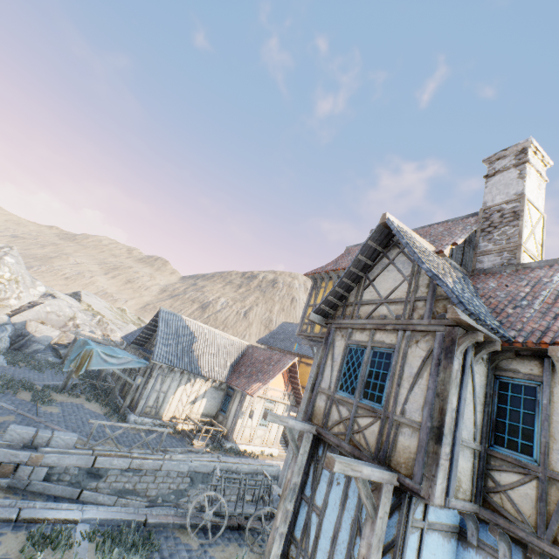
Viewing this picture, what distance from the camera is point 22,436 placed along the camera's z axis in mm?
9398

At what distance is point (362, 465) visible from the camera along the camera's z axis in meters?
4.79

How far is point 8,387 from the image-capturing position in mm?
13727

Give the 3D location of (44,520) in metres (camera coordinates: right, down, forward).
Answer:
(-5.66, 5.81, 6.75)

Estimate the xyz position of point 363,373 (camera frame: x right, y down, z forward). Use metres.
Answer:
(2.06, 2.30, 6.84)

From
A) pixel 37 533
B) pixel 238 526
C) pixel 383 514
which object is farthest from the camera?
pixel 238 526

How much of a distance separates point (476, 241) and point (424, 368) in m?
6.06

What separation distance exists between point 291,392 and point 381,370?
14.5 m

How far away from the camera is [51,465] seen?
970 centimetres

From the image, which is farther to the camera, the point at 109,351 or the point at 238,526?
the point at 109,351

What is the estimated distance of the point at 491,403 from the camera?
5.40m

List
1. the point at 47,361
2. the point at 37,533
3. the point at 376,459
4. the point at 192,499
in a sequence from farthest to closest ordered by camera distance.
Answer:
the point at 47,361, the point at 192,499, the point at 37,533, the point at 376,459

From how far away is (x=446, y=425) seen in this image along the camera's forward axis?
4.88 metres

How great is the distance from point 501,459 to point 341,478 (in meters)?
3.21

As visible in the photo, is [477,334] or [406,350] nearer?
[477,334]

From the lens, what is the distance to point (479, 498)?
4.93m

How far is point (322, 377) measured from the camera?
8102 millimetres

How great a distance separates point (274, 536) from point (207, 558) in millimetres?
2462

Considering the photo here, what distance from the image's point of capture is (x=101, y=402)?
16.3 m

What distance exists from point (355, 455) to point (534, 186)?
32.8 feet

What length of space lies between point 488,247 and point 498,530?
24.2 ft

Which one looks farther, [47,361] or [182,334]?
[47,361]

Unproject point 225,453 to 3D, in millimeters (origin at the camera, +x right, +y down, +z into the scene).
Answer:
(-3033, 9839, 15781)
